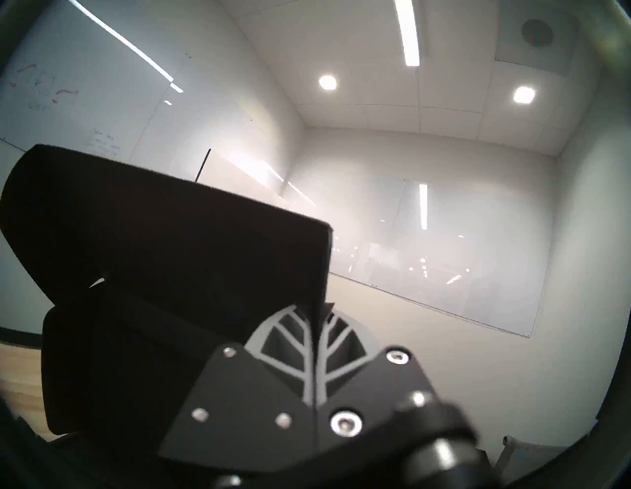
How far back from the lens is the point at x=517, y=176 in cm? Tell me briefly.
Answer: 206 cm, roughly.
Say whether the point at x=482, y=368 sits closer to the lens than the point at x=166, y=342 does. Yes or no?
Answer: no
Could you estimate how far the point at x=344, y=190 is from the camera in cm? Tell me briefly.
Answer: 283 cm from the camera.
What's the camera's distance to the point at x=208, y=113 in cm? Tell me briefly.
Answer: Approximately 199 cm.
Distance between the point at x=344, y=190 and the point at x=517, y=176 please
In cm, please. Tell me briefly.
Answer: 181 cm
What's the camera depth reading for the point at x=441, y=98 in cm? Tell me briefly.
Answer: That's 201 cm.
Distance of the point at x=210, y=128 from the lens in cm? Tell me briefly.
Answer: Close to 206 cm.
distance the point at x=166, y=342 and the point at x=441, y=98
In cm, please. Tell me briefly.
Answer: Around 264 cm.
